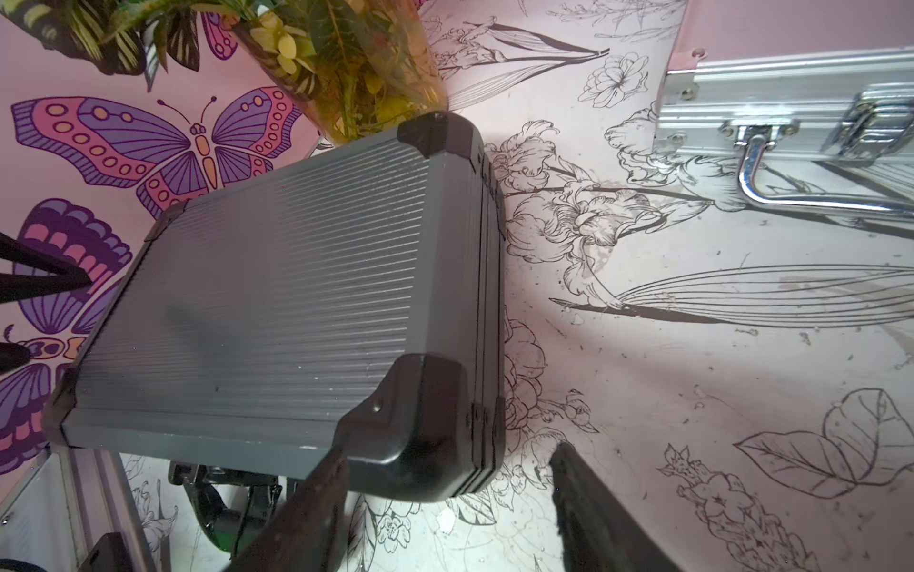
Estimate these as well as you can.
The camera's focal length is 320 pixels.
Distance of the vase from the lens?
28.3 centimeters

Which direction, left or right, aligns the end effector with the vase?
left

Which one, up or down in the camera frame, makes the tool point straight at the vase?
up

